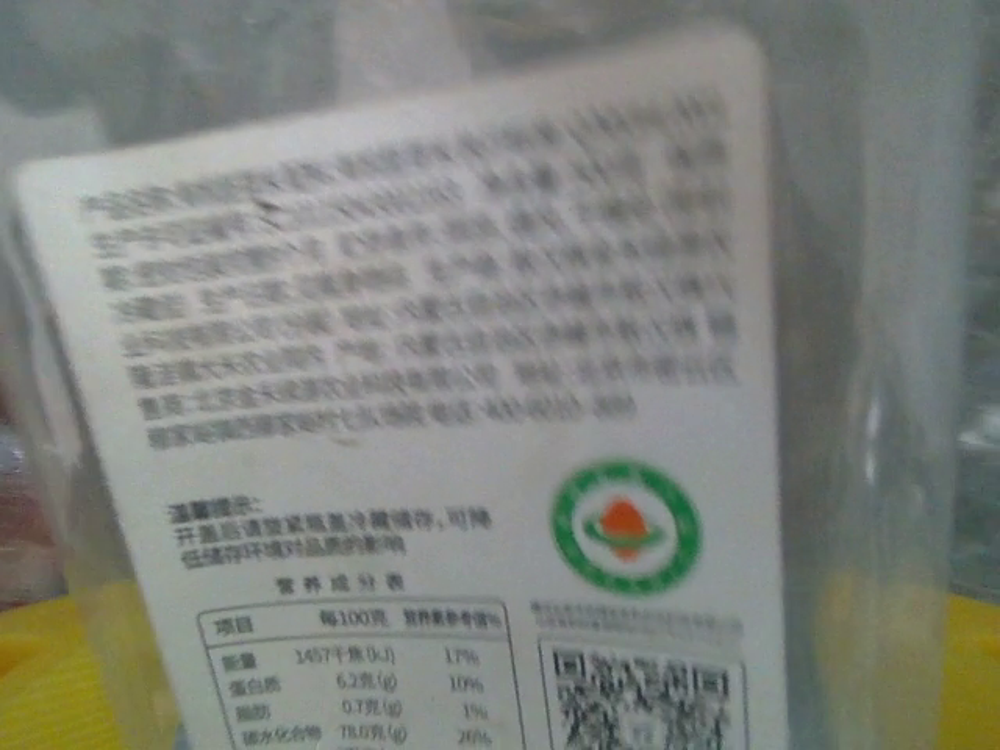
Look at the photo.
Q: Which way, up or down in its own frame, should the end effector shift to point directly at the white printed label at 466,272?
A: up
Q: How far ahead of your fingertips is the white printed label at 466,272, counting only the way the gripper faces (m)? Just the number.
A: 0.028
